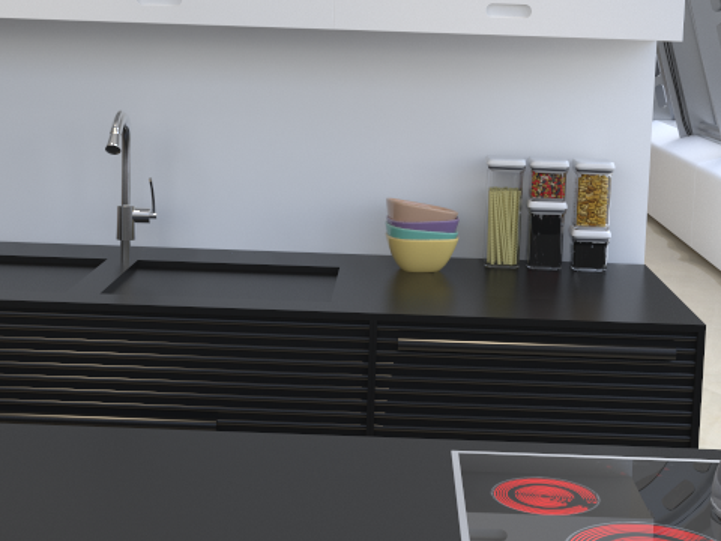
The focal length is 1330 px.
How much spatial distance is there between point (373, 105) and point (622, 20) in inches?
31.3

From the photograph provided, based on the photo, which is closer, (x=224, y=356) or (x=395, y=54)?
(x=224, y=356)

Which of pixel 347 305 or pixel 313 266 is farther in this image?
pixel 313 266

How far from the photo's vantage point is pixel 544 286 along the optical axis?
141 inches

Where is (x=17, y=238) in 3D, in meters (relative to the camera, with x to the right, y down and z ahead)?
(-1.03, -0.10, 4.01)

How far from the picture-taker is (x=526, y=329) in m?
3.19

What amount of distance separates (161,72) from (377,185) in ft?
2.36

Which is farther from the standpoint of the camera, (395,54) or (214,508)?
(395,54)

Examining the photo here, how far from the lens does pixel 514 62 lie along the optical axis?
387cm

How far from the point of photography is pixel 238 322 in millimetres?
3203

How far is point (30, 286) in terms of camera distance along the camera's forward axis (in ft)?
11.3

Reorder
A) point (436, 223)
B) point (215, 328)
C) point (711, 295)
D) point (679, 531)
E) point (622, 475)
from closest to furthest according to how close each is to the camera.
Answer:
point (679, 531)
point (622, 475)
point (215, 328)
point (436, 223)
point (711, 295)

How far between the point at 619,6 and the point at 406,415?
4.02 feet

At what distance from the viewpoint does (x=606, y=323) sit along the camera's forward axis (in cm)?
317

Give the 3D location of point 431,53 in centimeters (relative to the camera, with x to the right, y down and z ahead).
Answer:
(21, -64, 387)

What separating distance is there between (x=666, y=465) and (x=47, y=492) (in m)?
0.96

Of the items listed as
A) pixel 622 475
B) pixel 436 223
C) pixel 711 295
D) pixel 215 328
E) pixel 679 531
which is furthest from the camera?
pixel 711 295

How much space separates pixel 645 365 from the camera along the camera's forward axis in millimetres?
3199

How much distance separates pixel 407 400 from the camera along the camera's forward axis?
323cm

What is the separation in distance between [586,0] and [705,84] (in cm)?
738

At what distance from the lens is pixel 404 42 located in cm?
387

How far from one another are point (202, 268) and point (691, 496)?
6.67 ft

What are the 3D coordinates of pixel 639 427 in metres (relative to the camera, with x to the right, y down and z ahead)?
(0.67, 0.38, 3.22)
